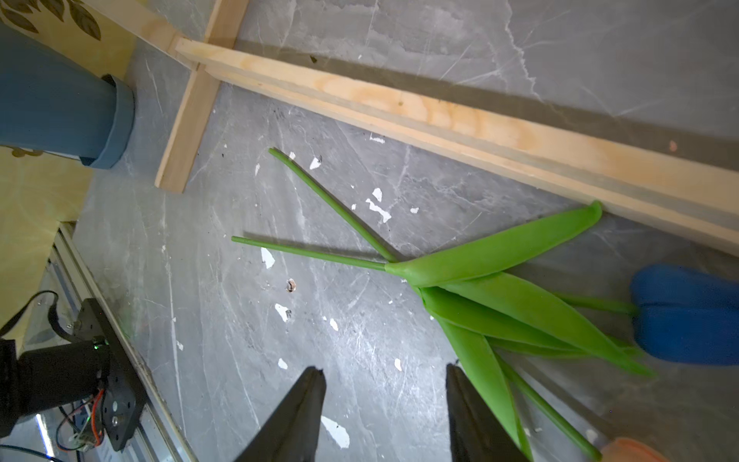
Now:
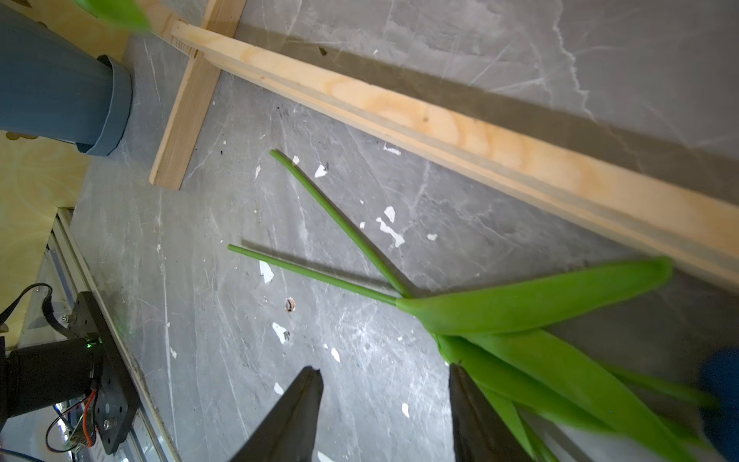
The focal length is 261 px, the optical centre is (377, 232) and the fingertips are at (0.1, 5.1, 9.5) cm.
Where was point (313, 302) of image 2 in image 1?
[312, 280]
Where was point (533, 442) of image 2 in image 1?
[507, 374]
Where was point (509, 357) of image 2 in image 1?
[480, 298]
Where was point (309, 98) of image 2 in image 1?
[302, 98]
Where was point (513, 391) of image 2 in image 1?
[485, 327]
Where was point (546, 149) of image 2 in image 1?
[494, 118]
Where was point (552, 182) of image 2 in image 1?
[498, 142]
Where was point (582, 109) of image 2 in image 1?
[531, 92]
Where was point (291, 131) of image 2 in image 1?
[287, 130]
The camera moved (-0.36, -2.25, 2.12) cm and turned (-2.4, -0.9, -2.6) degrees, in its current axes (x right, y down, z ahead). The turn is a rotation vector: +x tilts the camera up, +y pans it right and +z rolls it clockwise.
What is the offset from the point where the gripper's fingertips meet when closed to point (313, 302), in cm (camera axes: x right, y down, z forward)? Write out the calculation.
Same point in image 1: (312, 280)
Lens distortion: small
With the camera's turn undone = (312, 280) rotated by (2.4, 0.9, 2.6) degrees = (315, 266)
Parallax in y = 266 - 302 = -36 px
Pixels from centre = 266 - 232 = 34 px
Depth = (focal length · move down - pixels from centre · move ahead) / parallax = (261 · (-2.25) - 34 · 2.12) / (-36) = (-587.25 - 72.08) / (-36) = -659.33 / (-36) = 18.3 cm
Right of the camera ≈ -4.5 cm
Down from the camera ≈ 4.6 cm
Offset = (right, down, depth) - fingertips = (-4.5, 4.6, 18.3) - (0.1, 5.1, 9.5) = (-4.6, -0.5, 8.8) cm
Between the fingers? no
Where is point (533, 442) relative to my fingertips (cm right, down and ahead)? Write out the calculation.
Same point in image 1: (507, 374)
Lens distortion: small
With the camera's turn undone = (507, 374) rotated by (2.4, 0.9, 2.6) degrees = (503, 367)
Parallax in y = 367 - 442 = -75 px
Pixels from centre = 367 - 232 = 135 px
Depth = (focal length · move down - pixels from centre · move ahead) / parallax = (261 · (-2.25) - 135 · 2.12) / (-75) = (-587.25 - 286.2) / (-75) = -873.45 / (-75) = 11.6 cm
Right of the camera ≈ 6.9 cm
Down from the camera ≈ 8.8 cm
Offset = (right, down, depth) - fingertips = (6.9, 8.8, 11.6) - (0.1, 5.1, 9.5) = (6.8, 3.7, 2.1) cm
Between the fingers? no
